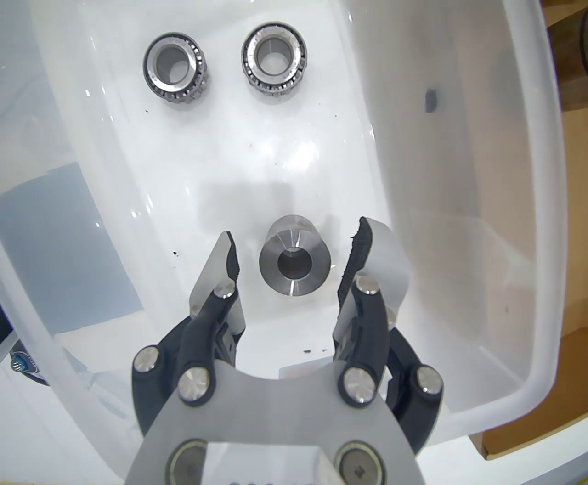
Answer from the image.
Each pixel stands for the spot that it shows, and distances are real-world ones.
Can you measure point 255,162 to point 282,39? ~7.3 cm
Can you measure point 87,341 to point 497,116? ~31.2 cm
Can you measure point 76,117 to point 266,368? ~24.4 cm
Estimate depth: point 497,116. ~6.7 cm
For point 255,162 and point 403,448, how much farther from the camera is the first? ~10.6 cm
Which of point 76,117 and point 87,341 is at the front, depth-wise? Point 76,117
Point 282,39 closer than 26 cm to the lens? Yes
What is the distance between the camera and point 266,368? ~18.9 cm
